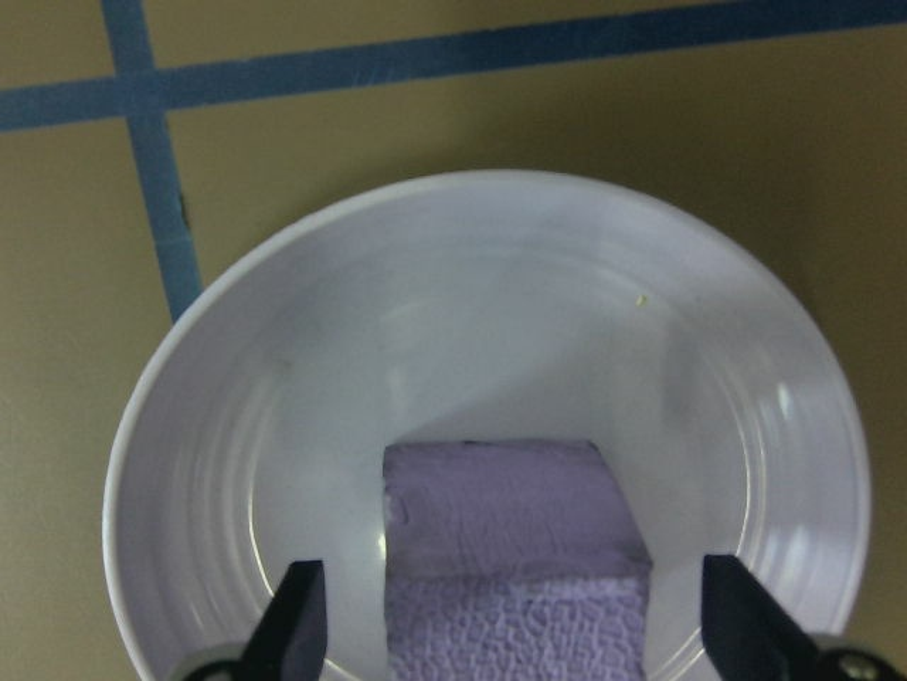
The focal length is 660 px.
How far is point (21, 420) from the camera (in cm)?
18.4
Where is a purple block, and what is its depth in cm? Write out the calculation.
Location: (520, 563)
Edges: (387, 560), (649, 560)
Size in pixels = 649 − 387 = 262 px
Physical size ≈ 5.4 cm
Distance from the camera = focal length × physical size / size in pixels = 660 × 5.4 / 262 = 13.6 cm
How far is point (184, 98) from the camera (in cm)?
16.6
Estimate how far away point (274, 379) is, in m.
0.176
